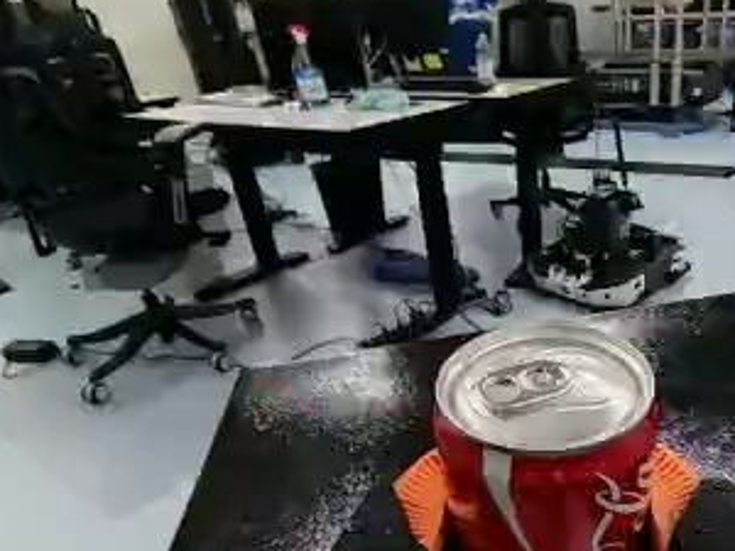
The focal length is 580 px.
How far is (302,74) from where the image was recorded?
2.154 m

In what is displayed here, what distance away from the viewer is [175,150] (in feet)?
6.688

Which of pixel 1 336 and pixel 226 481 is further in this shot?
pixel 1 336

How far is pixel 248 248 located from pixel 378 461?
3176 mm

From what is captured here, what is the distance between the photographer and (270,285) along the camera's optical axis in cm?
298.8

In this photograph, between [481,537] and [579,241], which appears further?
[579,241]

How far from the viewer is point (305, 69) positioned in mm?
2160

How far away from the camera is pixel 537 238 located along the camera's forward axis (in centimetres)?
259.0

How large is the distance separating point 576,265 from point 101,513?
173.7 centimetres

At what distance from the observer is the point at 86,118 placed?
1.908 metres

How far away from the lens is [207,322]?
271.8 centimetres

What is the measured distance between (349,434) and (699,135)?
537.0cm

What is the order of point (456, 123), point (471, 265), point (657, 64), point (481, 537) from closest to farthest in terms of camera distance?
point (481, 537), point (456, 123), point (471, 265), point (657, 64)

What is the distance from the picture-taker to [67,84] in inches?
73.77

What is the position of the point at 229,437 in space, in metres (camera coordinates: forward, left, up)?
(0.412, 0.086, -0.107)

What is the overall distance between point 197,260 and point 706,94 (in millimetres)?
4620

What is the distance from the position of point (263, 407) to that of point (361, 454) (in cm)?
10.1

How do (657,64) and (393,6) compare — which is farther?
(657,64)

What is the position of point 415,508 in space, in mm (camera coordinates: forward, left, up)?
(153, -12, -62)

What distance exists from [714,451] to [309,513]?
0.776 feet

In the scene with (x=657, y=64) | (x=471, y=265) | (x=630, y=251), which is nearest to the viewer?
(x=630, y=251)

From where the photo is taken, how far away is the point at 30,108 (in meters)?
1.814

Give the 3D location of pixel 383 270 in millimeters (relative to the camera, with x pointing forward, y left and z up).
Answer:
(2888, -85, 16)
